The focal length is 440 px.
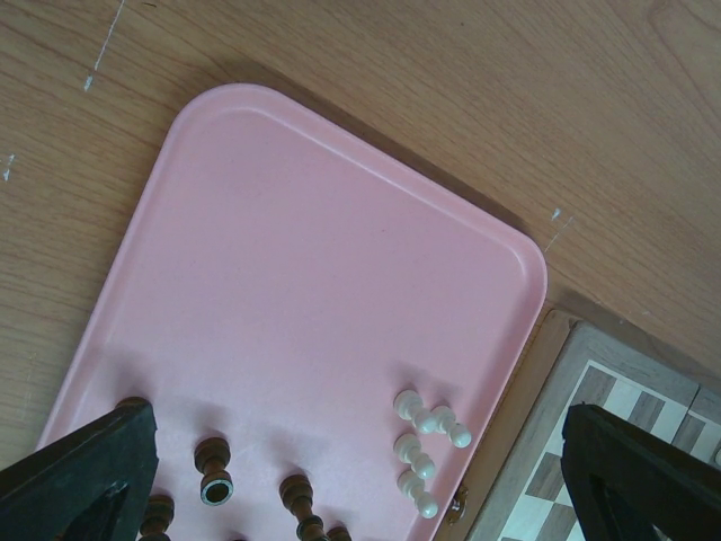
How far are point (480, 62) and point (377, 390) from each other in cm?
18.6

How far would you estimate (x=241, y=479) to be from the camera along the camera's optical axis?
227 millimetres

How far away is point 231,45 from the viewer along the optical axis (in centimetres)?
18.7

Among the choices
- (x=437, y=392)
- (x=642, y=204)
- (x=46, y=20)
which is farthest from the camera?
(x=642, y=204)

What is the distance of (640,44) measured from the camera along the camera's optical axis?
26.8 centimetres

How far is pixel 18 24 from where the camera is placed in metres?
0.16

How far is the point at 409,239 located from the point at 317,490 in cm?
14.9

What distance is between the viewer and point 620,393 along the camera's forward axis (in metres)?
0.29

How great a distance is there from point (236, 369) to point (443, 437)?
0.446 ft

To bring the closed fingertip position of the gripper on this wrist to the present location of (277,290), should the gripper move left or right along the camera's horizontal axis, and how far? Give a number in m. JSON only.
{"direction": "left", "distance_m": 0.039}

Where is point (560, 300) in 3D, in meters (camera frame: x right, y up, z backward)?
(0.133, -0.018, -0.287)

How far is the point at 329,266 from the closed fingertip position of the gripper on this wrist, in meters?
0.13

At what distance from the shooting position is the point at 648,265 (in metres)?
0.31

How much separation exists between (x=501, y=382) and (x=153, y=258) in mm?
205

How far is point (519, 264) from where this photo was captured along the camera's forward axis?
0.26 meters

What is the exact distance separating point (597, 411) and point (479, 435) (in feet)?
0.65

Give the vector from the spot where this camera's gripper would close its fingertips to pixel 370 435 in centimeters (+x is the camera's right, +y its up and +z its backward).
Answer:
(0.7, -5.8, -15.6)

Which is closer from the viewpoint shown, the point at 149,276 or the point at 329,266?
the point at 149,276

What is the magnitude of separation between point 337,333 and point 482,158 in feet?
0.41

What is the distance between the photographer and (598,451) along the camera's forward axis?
80mm

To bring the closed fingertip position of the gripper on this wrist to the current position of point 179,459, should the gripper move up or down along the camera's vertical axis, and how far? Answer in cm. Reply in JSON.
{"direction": "down", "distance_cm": 5.6}

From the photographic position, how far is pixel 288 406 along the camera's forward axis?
0.750 ft

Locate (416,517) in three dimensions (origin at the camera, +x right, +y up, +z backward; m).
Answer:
(0.038, -0.154, -0.276)

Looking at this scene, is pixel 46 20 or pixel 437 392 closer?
pixel 46 20

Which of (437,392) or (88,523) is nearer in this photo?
(88,523)

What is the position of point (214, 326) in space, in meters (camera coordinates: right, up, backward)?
(-0.066, -0.025, -0.206)

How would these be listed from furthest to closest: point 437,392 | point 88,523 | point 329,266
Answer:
1. point 437,392
2. point 329,266
3. point 88,523
